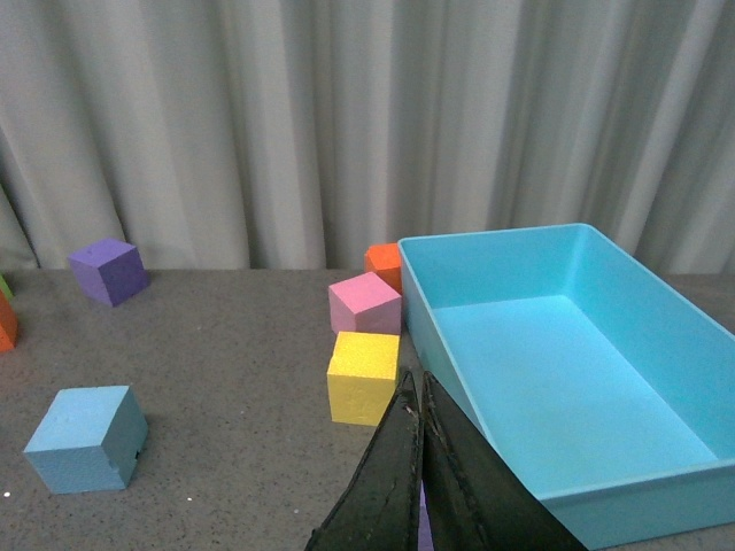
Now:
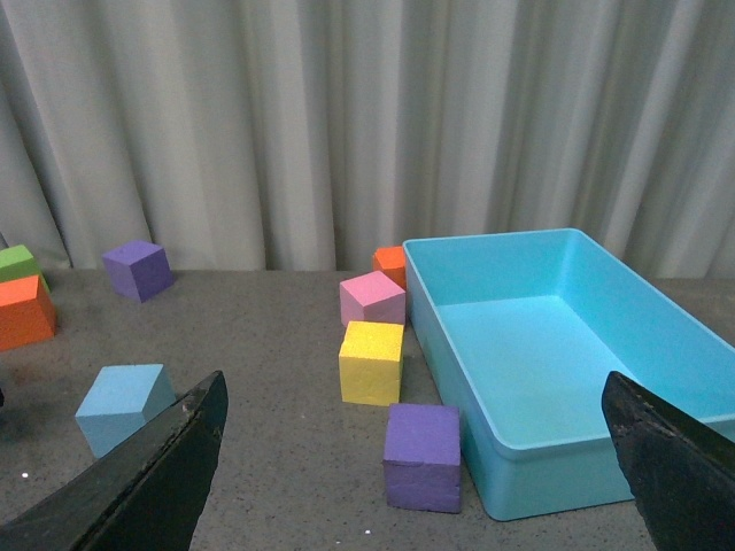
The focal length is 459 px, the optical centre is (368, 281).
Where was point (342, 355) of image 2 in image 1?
[331, 373]
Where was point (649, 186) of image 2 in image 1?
[663, 175]
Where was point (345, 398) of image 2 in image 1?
[335, 419]
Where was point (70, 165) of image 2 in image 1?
[29, 157]
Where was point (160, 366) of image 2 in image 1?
[125, 388]
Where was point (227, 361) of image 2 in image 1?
[206, 374]
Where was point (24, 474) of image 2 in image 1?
out of view
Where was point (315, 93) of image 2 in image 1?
[299, 75]
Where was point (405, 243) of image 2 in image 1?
[400, 242]
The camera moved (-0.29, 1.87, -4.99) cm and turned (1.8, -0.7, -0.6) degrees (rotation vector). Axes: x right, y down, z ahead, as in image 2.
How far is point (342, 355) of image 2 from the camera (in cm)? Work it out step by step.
Same point in image 1: (331, 373)
Lens distortion: small
Without the rotation = (331, 373) rotated by (-1.8, 0.7, 0.6) degrees = (335, 388)
Disparity in y = 388 - 355 = 33 px
Pixels from centre = 388 - 281 = 107 px
Depth = (focal length * move down - pixels from centre * move ahead) / disparity = (459 * 1.87 - 107 * (-4.99)) / 33 = (858.33 - (-533.93)) / 33 = 1392.26 / 33 = 42.2 cm
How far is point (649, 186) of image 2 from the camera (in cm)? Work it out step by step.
Same point in image 1: (663, 175)
Lens distortion: small
Without the rotation = (663, 175) rotated by (-1.8, 0.7, 0.6) degrees = (670, 192)
Disparity in x = 670 - 649 = 21 px
Pixels from centre = 670 - 368 = 302 px
Depth = (focal length * move right - pixels from centre * move ahead) / disparity = (459 * (-0.29) - 302 * (-4.99)) / 21 = (-133.11 - (-1506.98)) / 21 = 1373.87 / 21 = 65.4 cm
